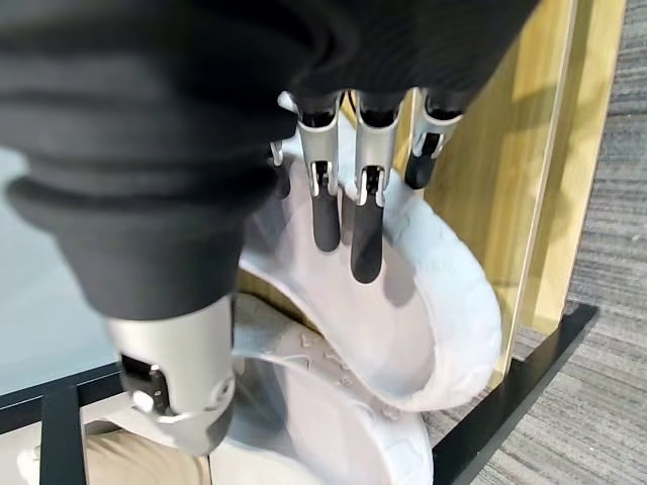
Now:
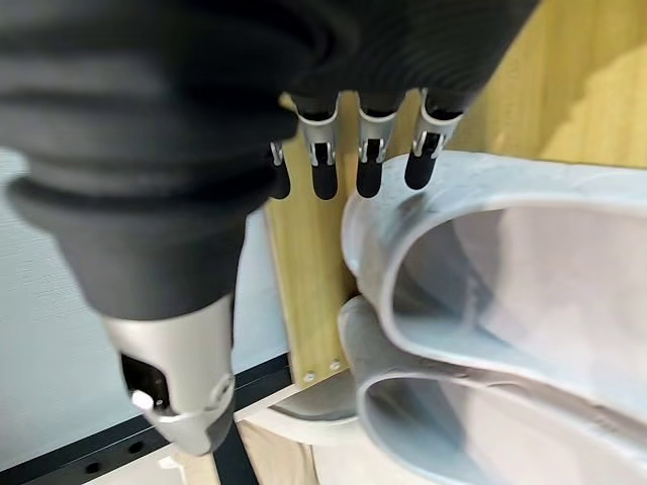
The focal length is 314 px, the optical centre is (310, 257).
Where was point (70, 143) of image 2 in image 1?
on the gripper
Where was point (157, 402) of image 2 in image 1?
on the gripper
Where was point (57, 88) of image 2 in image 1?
on the gripper
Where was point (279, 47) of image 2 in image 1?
on the gripper
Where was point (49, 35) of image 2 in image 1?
on the gripper
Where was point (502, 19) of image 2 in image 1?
on the gripper
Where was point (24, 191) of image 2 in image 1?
on the gripper
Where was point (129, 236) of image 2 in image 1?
on the gripper
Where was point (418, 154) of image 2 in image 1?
on the gripper
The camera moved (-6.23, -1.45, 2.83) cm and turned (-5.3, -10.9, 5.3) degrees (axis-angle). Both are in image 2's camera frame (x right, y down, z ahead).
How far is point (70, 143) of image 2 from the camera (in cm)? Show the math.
Same point in image 1: it moves with the camera, so can't triangulate
Depth by eye ≈ 4.3 cm
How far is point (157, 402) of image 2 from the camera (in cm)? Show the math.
Same point in image 1: it moves with the camera, so can't triangulate
Depth by eye ≈ 6.6 cm
